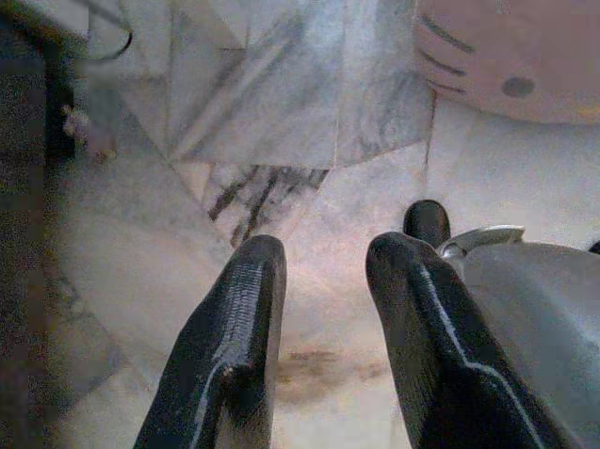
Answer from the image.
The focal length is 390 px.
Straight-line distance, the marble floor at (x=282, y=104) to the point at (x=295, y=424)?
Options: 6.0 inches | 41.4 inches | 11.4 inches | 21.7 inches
21.7 inches
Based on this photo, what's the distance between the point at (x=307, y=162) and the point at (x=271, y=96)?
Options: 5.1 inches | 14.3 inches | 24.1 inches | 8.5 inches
5.1 inches
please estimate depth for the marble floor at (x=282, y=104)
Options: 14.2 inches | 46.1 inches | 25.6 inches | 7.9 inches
25.6 inches
